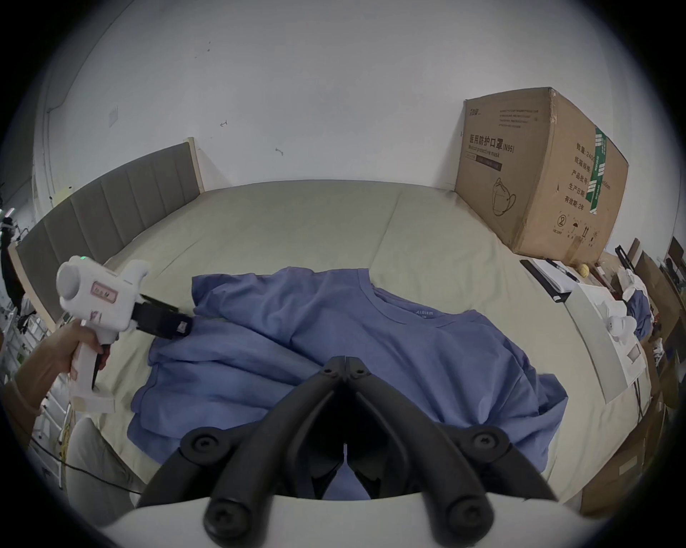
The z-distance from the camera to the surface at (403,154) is 845 mm.
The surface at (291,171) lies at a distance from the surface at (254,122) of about 352 mm.
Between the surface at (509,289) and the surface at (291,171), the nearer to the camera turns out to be the surface at (509,289).
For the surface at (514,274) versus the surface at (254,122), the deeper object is the surface at (254,122).
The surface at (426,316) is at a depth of 274 mm.
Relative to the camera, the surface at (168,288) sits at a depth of 338 mm.
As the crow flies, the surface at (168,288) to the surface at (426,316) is 506 mm.
